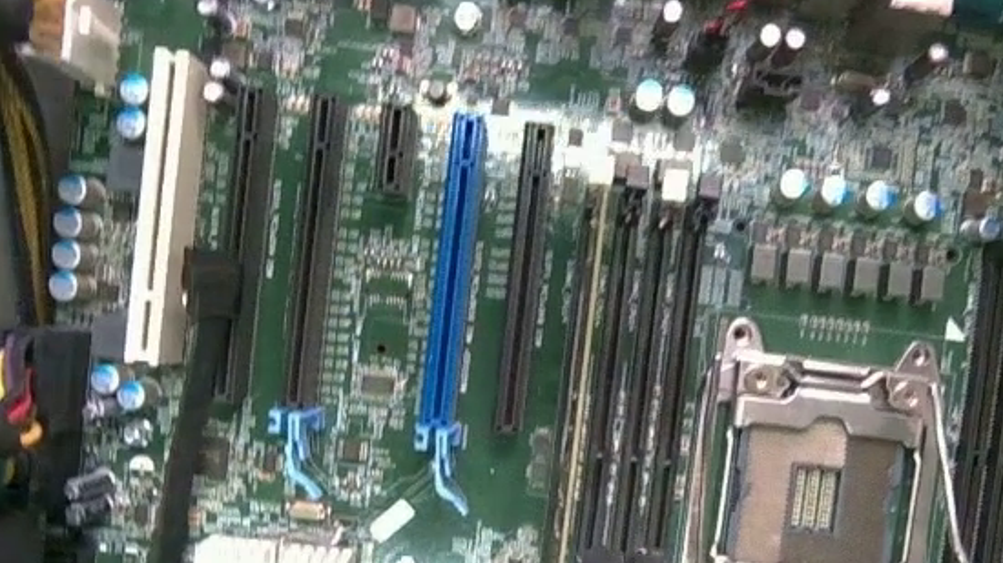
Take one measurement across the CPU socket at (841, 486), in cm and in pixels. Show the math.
True size ≈ 6.7 cm
Edges: (725, 473), (935, 497)
Size in the image = √((935 − 725)² + (497 − 473)²) = 211 px
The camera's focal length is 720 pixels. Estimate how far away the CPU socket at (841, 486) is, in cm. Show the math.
Depth = focal length × true size ÷ size in the image = 720 × 6.7 ÷ 211 = 22.9 cm
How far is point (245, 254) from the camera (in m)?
0.208
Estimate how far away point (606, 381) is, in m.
0.216
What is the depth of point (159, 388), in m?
0.212
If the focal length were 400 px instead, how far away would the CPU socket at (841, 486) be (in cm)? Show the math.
Depth = focal length × true size ÷ size in the image = 400 × 6.7 ÷ 211 = 12.7 cm
